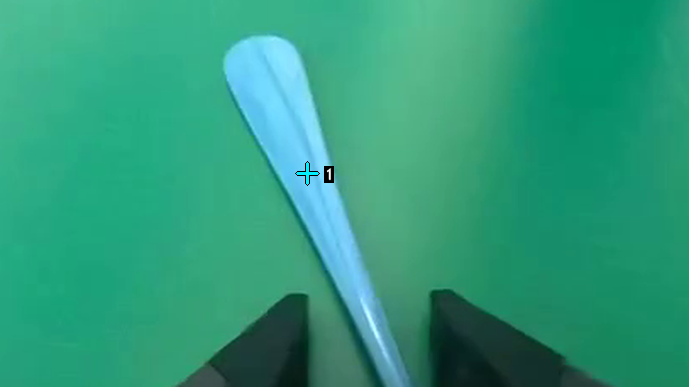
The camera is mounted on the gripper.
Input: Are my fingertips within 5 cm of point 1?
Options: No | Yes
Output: Yes
